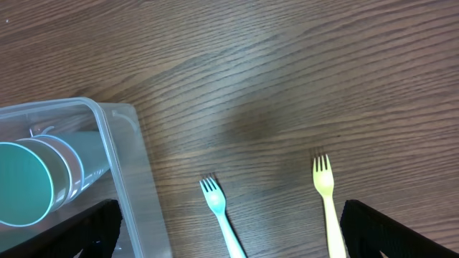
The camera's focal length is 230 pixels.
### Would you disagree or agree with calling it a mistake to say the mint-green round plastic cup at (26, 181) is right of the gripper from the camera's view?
agree

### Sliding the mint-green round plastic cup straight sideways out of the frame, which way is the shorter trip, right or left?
left

